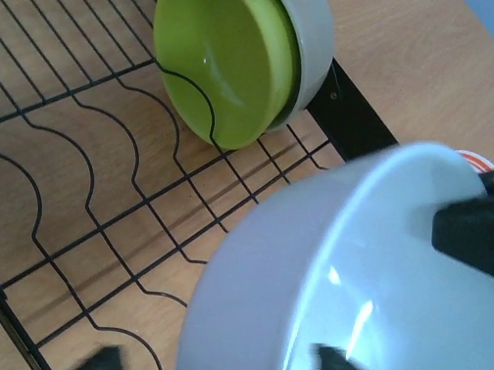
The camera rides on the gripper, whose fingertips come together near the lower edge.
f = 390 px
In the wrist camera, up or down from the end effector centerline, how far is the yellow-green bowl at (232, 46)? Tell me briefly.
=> Just 72 mm up.
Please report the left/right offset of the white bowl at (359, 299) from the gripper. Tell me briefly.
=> 51 mm to the right, approximately.
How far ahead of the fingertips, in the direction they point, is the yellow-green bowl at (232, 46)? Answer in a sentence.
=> That'd be 236 mm.
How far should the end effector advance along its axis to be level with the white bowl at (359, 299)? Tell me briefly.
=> 44 mm more.
